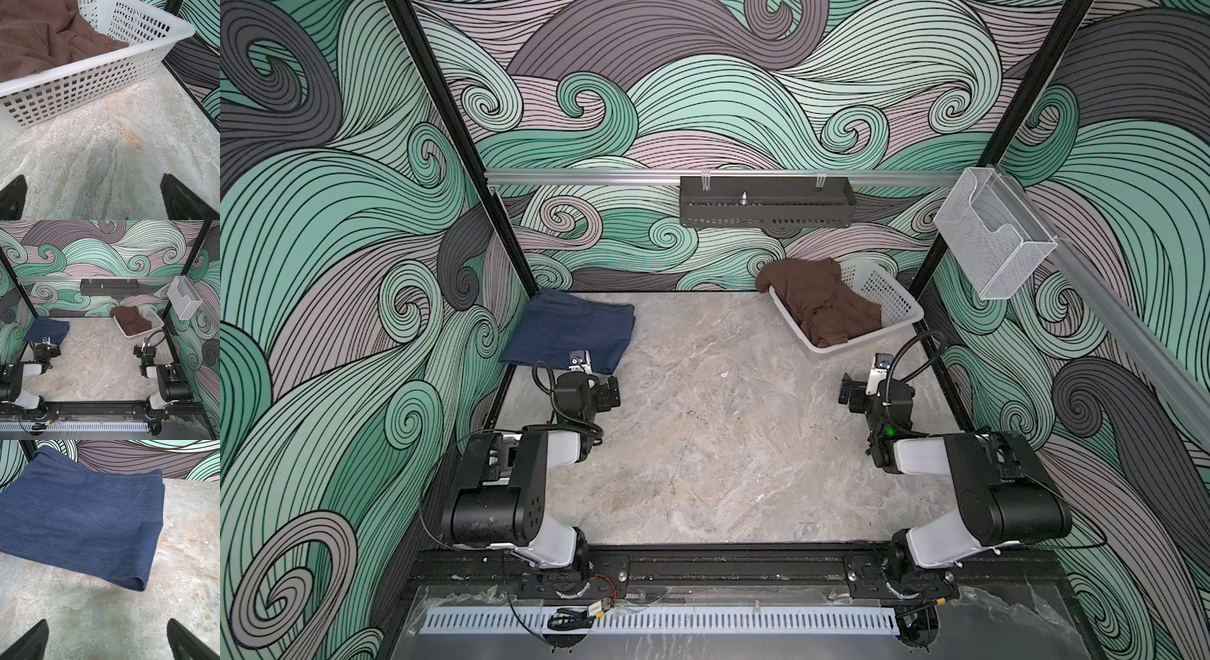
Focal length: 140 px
what sideways move puts the gripper in line with the crumpled brown garment near (20, 39)? A rough figure will do. Answer in a sentence. Measured left/right from the fingertips, the crumpled brown garment near (20, 39) sits 84 mm to the left.
For the gripper to line up with the crumpled brown garment near (20, 39), what vertical move in the gripper's frame is needed? A rough figure will do. Answer in a sentence. Viewed through the wrist-mounted camera, the crumpled brown garment near (20, 39) is displaced vertically from the gripper's boresight by 81 mm up.
